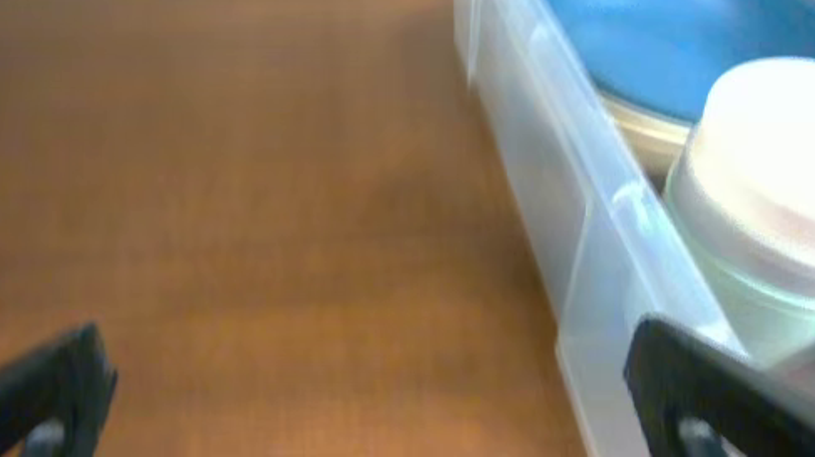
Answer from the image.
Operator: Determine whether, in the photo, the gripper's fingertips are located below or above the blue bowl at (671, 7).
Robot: The gripper's fingertips appear below the blue bowl at (671, 7) in the photo.
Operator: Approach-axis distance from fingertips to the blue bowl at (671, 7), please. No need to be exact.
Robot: Around 13 in to go.
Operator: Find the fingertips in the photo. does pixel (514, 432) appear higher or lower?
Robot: In the photo, pixel (514, 432) appears lower than the fingertips.
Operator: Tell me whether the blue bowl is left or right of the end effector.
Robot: Looks like right.
